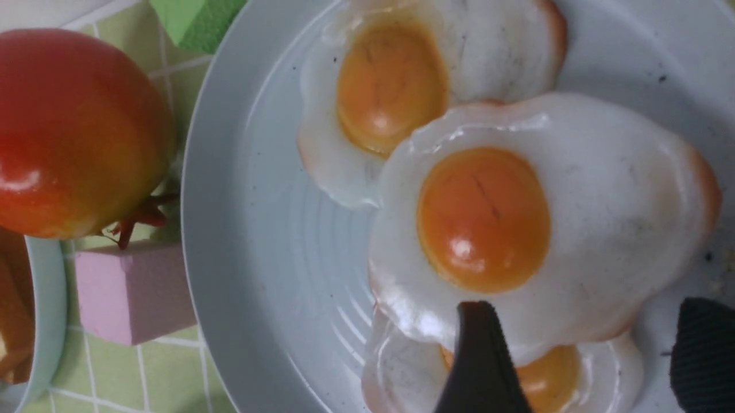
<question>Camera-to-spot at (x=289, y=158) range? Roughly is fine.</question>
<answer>19 cm</answer>
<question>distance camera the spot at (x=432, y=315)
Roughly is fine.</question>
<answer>15 cm</answer>
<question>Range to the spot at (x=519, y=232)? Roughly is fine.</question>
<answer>13 cm</answer>
